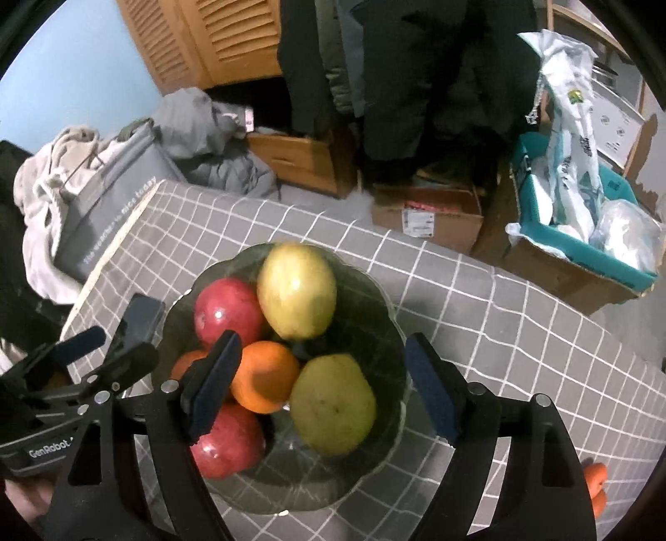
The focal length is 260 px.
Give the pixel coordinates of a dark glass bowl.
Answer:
(375, 308)

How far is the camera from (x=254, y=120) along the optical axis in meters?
0.762

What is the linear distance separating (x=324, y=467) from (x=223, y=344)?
16.5cm

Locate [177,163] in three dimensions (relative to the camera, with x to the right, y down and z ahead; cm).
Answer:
(-42.6, -31.1, 62.5)

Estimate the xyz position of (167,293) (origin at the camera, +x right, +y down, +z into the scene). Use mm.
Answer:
(-219, 34, 315)

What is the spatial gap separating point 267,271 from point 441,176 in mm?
643

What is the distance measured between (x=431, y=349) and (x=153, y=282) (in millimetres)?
381

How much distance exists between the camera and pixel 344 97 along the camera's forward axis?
39.7cm

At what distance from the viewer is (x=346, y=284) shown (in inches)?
9.73

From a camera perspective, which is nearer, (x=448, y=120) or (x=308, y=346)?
(x=308, y=346)

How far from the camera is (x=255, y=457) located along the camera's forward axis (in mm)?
160

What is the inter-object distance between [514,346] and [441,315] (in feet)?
0.254

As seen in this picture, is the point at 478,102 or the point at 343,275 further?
the point at 478,102

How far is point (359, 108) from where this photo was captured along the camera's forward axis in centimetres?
39.0

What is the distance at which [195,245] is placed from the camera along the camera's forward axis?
1.109 ft

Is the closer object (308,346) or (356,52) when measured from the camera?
(308,346)

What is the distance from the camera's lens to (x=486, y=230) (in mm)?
482

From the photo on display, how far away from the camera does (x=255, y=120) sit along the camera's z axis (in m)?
0.791
